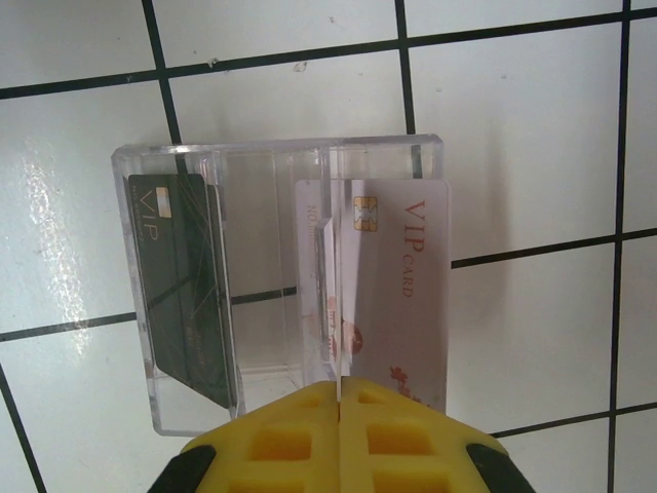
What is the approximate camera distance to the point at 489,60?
173 mm

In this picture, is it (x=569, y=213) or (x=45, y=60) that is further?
(x=569, y=213)

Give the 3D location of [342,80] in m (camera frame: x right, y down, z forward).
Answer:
(0.006, -0.071, 0.170)

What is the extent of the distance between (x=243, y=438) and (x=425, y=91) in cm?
15.7

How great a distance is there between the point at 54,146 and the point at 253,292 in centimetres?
10.2

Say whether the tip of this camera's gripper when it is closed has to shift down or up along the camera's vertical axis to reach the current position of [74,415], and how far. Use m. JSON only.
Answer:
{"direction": "down", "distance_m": 0.044}

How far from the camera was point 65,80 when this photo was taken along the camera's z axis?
0.160 metres

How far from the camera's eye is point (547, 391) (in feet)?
0.703

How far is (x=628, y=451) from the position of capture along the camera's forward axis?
0.228m

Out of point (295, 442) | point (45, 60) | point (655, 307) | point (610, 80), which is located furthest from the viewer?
point (655, 307)

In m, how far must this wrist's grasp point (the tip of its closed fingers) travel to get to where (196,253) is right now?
0.073

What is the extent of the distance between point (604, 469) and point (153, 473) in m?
0.248

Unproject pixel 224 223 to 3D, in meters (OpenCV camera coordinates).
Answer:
(-0.045, -0.012, 0.176)

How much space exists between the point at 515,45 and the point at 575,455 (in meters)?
0.218

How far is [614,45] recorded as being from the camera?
0.177 m

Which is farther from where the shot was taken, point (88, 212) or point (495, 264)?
point (495, 264)

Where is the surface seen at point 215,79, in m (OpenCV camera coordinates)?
(-0.046, -0.070, 0.165)

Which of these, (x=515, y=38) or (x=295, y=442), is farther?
(x=515, y=38)

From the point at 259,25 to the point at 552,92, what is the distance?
0.131 m

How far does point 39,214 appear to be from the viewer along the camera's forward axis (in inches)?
6.70

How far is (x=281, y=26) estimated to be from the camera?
163mm

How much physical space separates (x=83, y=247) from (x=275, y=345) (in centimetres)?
9.5

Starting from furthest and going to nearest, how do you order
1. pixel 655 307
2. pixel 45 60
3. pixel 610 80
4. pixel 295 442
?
pixel 655 307 > pixel 610 80 > pixel 45 60 > pixel 295 442

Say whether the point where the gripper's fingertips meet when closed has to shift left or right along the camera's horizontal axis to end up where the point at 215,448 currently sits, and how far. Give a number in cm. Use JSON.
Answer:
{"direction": "left", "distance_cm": 2.0}

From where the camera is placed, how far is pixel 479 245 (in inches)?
7.56

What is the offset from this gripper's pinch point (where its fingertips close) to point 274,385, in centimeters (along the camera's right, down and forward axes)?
(-2.8, 3.1, 10.2)

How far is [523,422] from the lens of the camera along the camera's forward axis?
217mm
